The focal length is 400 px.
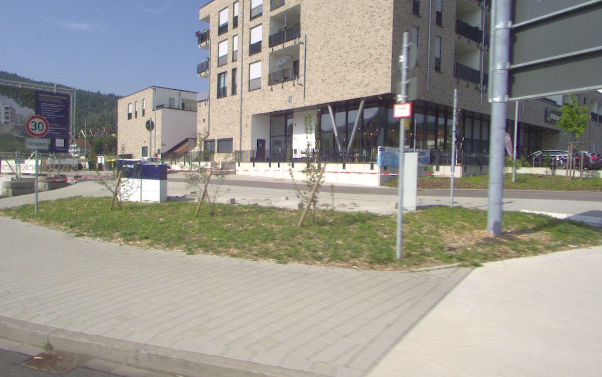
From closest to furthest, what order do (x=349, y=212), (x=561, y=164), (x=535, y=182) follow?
(x=349, y=212)
(x=535, y=182)
(x=561, y=164)

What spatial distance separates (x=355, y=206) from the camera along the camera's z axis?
11.4m

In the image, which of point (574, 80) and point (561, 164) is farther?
point (561, 164)

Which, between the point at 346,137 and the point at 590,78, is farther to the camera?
the point at 346,137

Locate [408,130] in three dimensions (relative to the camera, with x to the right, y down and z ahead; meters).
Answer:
(1.57, -0.83, 5.98)

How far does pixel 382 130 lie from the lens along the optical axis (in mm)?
28005

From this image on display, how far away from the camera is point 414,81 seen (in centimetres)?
586

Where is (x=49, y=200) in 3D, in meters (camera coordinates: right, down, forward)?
(-8.92, 0.39, 13.39)

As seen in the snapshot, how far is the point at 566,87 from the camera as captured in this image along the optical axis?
7.30m

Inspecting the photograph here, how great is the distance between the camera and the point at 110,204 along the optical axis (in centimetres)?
1144

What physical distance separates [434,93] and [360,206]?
19736mm

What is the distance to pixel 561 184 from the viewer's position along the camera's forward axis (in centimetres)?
2178

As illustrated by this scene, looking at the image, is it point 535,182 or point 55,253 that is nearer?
point 55,253

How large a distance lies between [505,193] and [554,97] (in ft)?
6.09

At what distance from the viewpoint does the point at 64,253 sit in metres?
6.03

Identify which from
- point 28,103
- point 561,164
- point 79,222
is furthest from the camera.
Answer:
point 561,164

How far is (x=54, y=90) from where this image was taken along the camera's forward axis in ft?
64.2

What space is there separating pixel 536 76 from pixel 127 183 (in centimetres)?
1129

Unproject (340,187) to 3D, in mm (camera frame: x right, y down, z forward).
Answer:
(2035, -78, 21242)

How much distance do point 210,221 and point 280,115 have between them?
2846 centimetres

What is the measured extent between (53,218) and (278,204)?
601cm

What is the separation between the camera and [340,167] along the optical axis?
77.9 feet

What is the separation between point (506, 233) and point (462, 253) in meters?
2.52
